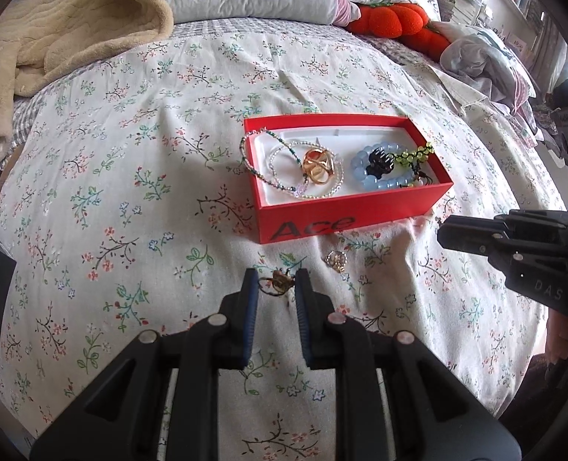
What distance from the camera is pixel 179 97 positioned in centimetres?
27.7

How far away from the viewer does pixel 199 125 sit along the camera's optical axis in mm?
236

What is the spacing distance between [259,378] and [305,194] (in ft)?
0.457

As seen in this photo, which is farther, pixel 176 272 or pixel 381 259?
pixel 381 259

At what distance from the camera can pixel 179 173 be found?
0.196m

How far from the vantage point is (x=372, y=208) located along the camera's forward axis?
16.8 cm

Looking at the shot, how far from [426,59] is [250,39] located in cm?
61.8

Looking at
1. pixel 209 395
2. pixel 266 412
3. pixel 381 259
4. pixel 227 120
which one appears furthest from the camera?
pixel 227 120

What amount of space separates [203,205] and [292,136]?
0.328 feet

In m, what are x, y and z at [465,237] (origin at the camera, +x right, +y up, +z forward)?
(0.123, -0.007, 0.119)

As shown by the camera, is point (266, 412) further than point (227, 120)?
No

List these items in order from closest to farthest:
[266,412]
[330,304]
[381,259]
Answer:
[330,304] → [266,412] → [381,259]

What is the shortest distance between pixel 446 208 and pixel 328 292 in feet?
0.620

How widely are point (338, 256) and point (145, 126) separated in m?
0.267

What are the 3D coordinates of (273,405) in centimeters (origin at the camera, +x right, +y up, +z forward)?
(-0.6, -12.3, 12.5)

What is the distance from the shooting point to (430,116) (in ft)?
1.050

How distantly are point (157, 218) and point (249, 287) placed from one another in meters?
0.126

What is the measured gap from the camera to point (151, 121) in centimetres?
23.0

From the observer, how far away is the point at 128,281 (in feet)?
0.487

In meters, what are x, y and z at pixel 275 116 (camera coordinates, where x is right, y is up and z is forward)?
(-0.006, 0.097, 0.178)

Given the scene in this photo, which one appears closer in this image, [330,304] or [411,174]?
[330,304]

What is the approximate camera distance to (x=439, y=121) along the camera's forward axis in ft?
1.053

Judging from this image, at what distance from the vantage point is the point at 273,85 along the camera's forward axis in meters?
0.309
